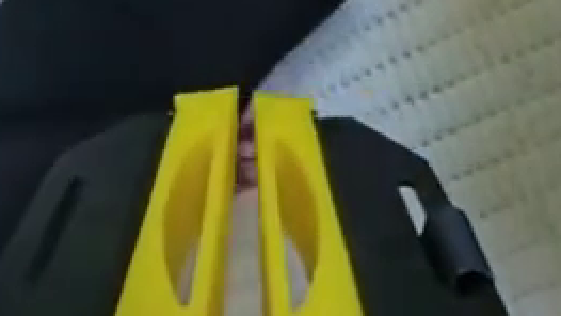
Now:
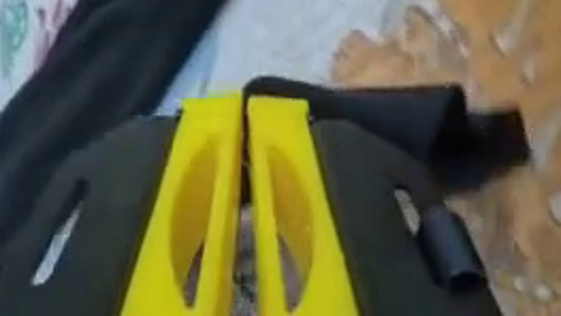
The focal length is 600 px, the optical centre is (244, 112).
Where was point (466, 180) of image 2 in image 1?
out of view
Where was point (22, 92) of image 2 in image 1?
out of view
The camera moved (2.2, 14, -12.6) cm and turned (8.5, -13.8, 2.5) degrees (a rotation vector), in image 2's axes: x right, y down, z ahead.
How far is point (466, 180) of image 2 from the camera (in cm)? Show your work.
Same point in image 1: out of view, so can't triangulate
Estimated depth ≈ 22.5 cm
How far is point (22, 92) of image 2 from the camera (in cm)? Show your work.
Same point in image 1: out of view, so can't triangulate
Estimated depth ≈ 49.7 cm
